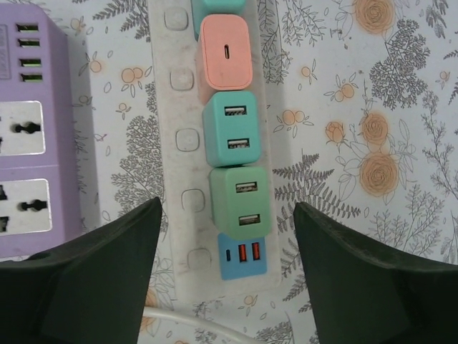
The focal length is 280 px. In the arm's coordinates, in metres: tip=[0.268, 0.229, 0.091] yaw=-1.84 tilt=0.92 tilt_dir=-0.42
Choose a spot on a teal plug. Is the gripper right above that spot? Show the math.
Teal plug: at (230, 129)
Where the gripper would land: (226, 206)
Gap right in the picture: about 0.003 m
Gap up in the picture: about 0.042 m
Picture right, in the arm's axes = (cos(yaw), sin(yaw)) = (cos(-1.84), sin(-1.84)) = (-0.266, -0.964)
Picture up, in the arm's axes = (-sin(yaw), cos(yaw)) = (0.964, -0.266)
Move = gap right * picture right + gap up * picture up = 0.003 * (-0.266, -0.964) + 0.042 * (0.964, -0.266) = (0.040, -0.014) m
Target = tip + move = (0.268, 0.229) + (0.040, -0.014) = (0.308, 0.215) m
Distance to move = sqrt(0.040^2 + (-0.014)^2) = 0.042 m
Lined up (within 0.02 m)? 0.042 >= 0.02, so no
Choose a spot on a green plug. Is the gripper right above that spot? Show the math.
Green plug: at (241, 201)
Where the gripper would land: (226, 206)
Gap right in the picture: about 0.008 m
Gap up in the picture: about 0.003 m
Picture right, in the arm's axes = (cos(yaw), sin(yaw)) = (cos(-1.84), sin(-1.84)) = (-0.266, -0.964)
Picture up, in the arm's axes = (-sin(yaw), cos(yaw)) = (0.964, -0.266)
Move = gap right * picture right + gap up * picture up = 0.008 * (-0.266, -0.964) + 0.003 * (0.964, -0.266) = (0.001, -0.009) m
Target = tip + move = (0.268, 0.229) + (0.001, -0.009) = (0.269, 0.220) m
Distance to move = sqrt(0.001^2 + (-0.009)^2) = 0.009 m
Lined up (within 0.02 m)? 0.009 < 0.02, so yes
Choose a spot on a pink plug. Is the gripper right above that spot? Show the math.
Pink plug: at (227, 51)
Where the gripper would land: (226, 206)
Gap right in the picture: about 0.002 m
Gap up in the picture: about 0.087 m
Picture right, in the arm's axes = (cos(yaw), sin(yaw)) = (cos(-1.84), sin(-1.84)) = (-0.266, -0.964)
Picture up, in the arm's axes = (-sin(yaw), cos(yaw)) = (0.964, -0.266)
Move = gap right * picture right + gap up * picture up = 0.002 * (-0.266, -0.964) + 0.087 * (0.964, -0.266) = (0.083, -0.025) m
Target = tip + move = (0.268, 0.229) + (0.083, -0.025) = (0.351, 0.204) m
Distance to move = sqrt(0.083^2 + (-0.025)^2) = 0.087 m
Lined up (within 0.02 m)? 0.087 >= 0.02, so no
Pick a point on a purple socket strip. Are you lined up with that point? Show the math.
Purple socket strip: at (28, 136)
Where the gripper would land: (226, 206)
Gap right in the picture: about -0.118 m
Gap up in the picture: about 0.042 m
Picture right, in the arm's axes = (cos(yaw), sin(yaw)) = (cos(-1.84), sin(-1.84)) = (-0.266, -0.964)
Picture up, in the arm's axes = (-sin(yaw), cos(yaw)) = (0.964, -0.266)
Move = gap right * picture right + gap up * picture up = -0.118 * (-0.266, -0.964) + 0.042 * (0.964, -0.266) = (0.072, 0.103) m
Target = tip + move = (0.268, 0.229) + (0.072, 0.103) = (0.340, 0.332) m
Distance to move = sqrt(0.072^2 + 0.103^2) = 0.126 m
Lined up (within 0.02 m)? 0.126 >= 0.02, so no
